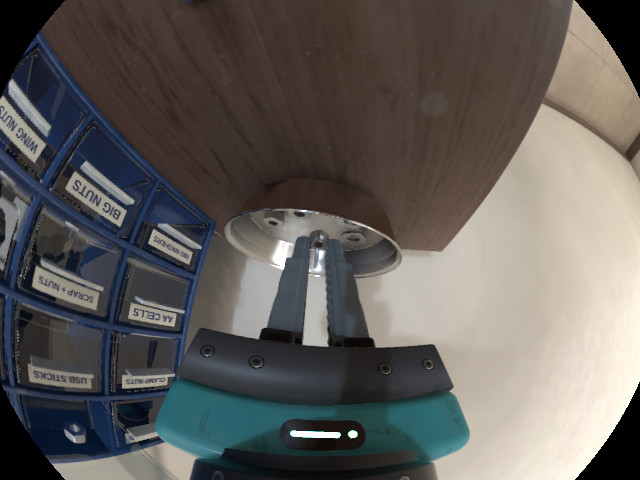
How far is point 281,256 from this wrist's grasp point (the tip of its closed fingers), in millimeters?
82

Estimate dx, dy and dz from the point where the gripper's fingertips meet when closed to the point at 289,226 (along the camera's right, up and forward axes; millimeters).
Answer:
(-28, 19, 33)

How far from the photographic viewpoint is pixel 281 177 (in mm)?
151

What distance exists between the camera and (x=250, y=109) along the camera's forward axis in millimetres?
96

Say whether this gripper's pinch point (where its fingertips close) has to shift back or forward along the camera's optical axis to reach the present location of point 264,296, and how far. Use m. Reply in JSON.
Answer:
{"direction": "forward", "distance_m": 0.137}

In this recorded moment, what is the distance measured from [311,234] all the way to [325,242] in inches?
0.50

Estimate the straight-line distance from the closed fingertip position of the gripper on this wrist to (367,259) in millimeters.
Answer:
72

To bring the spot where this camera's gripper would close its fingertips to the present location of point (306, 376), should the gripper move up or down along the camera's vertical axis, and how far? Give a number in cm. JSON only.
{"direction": "down", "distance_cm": 3.1}

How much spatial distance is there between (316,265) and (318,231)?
2.7 cm

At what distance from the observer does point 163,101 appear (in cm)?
8.4

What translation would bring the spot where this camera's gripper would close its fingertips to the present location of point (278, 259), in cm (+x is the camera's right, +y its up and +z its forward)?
(-4.6, -1.6, 6.7)

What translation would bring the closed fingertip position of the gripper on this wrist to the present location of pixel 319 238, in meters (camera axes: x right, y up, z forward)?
(0.001, 0.007, -0.024)

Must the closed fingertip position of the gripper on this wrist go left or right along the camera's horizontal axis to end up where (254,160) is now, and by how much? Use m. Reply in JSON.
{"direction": "left", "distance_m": 0.044}

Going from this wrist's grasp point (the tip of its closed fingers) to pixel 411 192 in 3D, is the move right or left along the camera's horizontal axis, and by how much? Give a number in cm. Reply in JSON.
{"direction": "right", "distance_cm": 6.9}

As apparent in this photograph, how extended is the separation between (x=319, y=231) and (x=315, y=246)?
1.2 cm

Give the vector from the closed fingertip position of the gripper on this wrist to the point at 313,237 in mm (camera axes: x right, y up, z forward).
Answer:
(-3, 8, -7)

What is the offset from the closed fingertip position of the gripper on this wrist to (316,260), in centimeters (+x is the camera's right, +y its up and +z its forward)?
(-0.1, -1.0, -0.3)

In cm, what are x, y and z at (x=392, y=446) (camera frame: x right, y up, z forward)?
(1.6, -4.6, 2.9)

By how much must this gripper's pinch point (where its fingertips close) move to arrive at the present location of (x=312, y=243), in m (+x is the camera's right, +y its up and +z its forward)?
(-0.004, 0.003, -0.006)

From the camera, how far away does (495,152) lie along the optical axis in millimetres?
87
